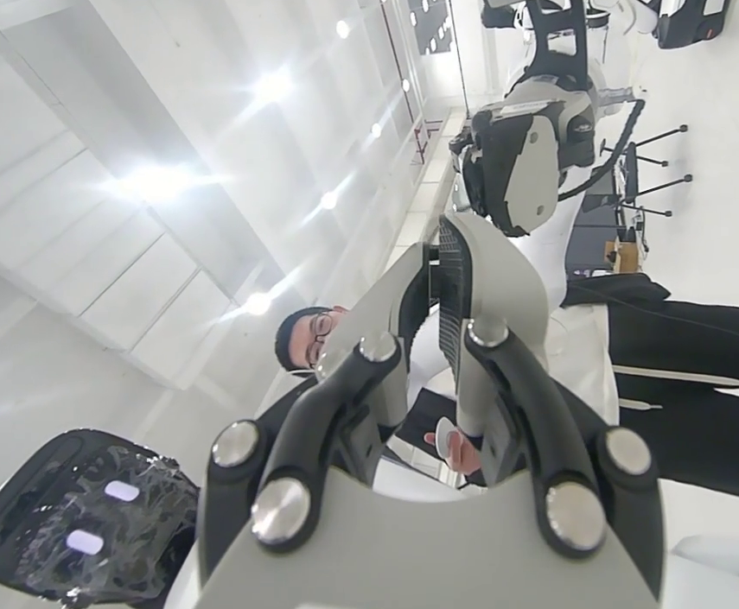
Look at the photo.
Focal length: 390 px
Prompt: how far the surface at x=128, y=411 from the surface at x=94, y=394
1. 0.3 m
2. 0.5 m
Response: 1

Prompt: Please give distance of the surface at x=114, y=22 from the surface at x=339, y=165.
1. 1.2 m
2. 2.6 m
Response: 2

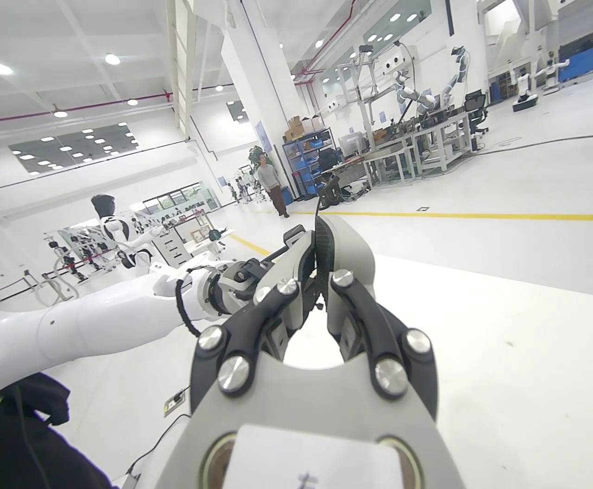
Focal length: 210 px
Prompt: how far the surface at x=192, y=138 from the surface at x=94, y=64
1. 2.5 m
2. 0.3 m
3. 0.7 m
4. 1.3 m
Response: 1

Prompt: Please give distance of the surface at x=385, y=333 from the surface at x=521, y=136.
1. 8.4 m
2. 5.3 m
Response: 2

